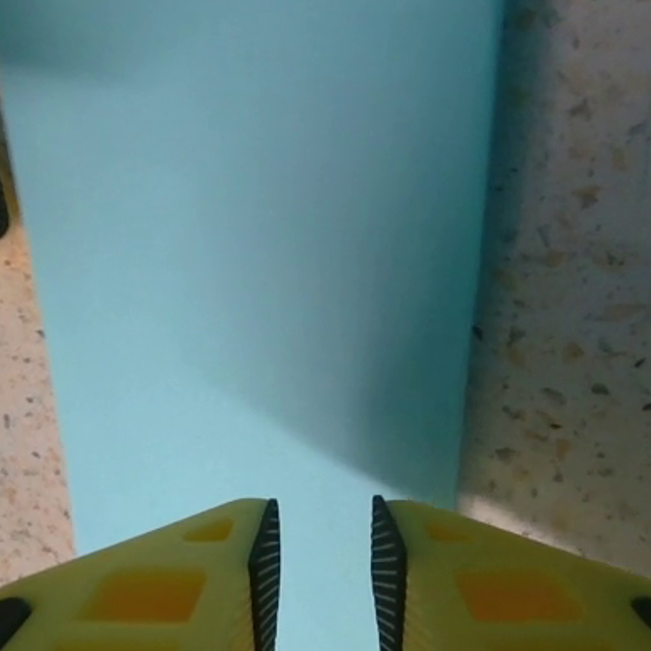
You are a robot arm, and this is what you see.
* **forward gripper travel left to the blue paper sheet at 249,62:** 3 cm
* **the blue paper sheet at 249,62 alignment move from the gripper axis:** left 1 cm, then up 6 cm
